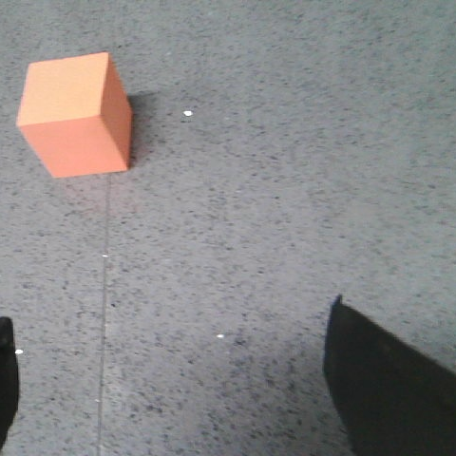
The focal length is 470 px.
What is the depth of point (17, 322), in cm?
31.2
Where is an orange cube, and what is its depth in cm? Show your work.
Pixel: (75, 109)
Endpoints: (67, 58), (80, 174)
Span in the image = √((80 − 67)² + (174 − 58)²) = 117 px
Actual span ≈ 8.5 cm
Depth = focal length × actual span / span in the image = 470 × 8.5 / 117 = 34.1 cm
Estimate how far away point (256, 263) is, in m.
0.300
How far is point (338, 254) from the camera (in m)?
0.292
